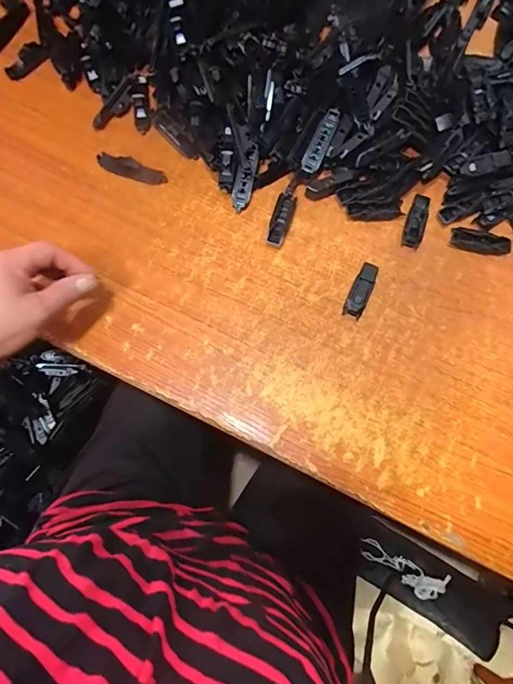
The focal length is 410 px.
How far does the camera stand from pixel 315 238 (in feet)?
1.551

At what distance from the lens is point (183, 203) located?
48.4cm

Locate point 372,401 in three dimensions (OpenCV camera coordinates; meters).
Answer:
(0.121, 0.062, 0.422)

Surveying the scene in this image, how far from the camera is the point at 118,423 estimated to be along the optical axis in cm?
51.1

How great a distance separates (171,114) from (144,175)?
8.1 cm

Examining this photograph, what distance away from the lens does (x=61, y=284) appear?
0.382 meters

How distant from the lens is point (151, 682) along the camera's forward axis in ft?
0.670

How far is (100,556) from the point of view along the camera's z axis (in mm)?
283

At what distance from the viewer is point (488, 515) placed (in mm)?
389

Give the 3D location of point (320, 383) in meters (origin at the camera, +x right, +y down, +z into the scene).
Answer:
(0.067, 0.044, 0.427)

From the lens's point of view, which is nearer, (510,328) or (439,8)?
(510,328)

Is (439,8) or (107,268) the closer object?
(107,268)

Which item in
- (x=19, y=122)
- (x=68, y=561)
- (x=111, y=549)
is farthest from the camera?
(x=19, y=122)

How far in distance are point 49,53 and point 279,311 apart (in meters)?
0.434

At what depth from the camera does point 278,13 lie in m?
0.507

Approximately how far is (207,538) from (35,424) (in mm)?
436

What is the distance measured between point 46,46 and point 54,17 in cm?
4.9

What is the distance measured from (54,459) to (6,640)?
541 mm

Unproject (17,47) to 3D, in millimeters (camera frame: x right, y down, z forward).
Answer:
(-298, -368, 527)

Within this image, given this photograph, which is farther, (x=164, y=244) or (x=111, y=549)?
(x=164, y=244)

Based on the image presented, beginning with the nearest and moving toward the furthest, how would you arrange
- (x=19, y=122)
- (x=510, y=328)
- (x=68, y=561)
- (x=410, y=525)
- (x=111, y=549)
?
(x=68, y=561)
(x=111, y=549)
(x=410, y=525)
(x=510, y=328)
(x=19, y=122)

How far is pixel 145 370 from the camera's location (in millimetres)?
430

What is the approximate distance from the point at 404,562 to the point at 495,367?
0.913 ft
